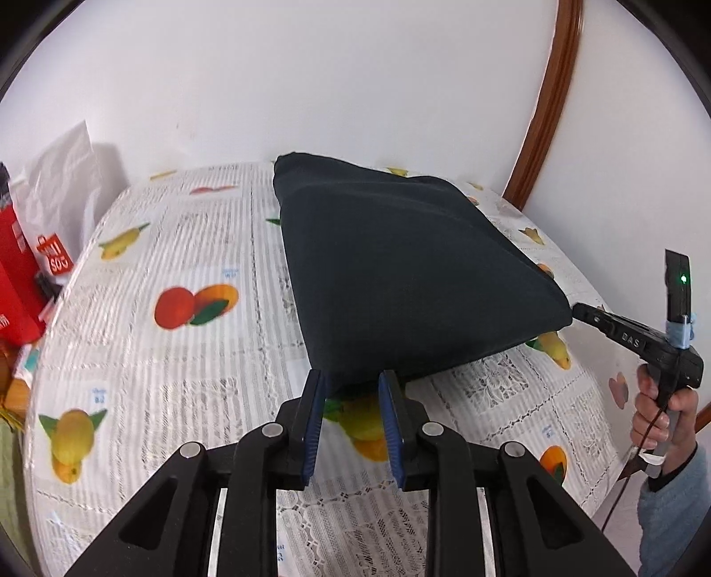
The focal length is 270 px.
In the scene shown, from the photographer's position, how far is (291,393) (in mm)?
185

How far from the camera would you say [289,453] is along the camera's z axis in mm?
71

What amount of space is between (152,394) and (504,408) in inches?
11.29

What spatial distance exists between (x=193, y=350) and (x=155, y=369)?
0.120ft

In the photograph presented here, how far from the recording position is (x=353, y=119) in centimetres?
46.0

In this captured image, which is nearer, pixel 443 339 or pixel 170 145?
pixel 443 339

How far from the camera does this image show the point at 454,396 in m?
0.203

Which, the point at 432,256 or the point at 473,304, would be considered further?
the point at 432,256

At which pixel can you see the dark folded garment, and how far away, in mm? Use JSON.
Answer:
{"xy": [400, 275], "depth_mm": 198}

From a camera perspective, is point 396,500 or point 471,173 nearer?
point 396,500

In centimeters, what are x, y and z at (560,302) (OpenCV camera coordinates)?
(22.1, -0.7, 22.9)

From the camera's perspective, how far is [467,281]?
206 mm

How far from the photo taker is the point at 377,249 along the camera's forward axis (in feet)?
0.703

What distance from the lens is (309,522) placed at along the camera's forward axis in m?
0.127

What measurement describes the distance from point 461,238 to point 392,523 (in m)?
0.245

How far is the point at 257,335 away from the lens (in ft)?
0.699

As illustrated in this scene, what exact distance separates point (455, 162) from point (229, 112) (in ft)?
1.767

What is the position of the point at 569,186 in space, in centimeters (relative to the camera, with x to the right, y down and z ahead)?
(59.8, -33.6, 52.0)
